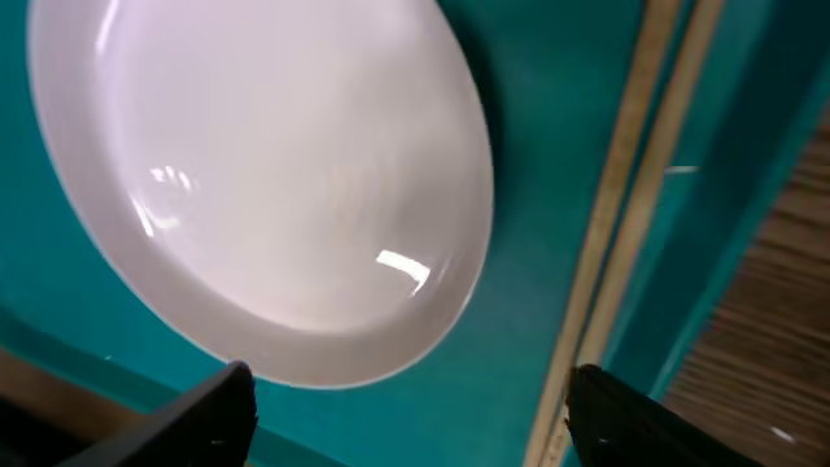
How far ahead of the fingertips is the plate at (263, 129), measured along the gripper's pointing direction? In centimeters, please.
approximately 9.2 cm

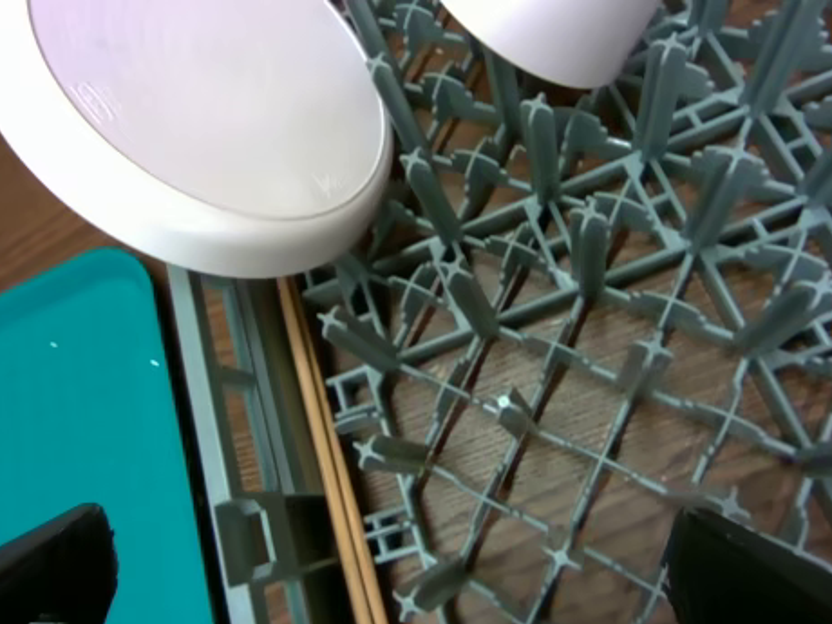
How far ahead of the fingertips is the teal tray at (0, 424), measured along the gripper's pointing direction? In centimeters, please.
approximately 24.6 cm

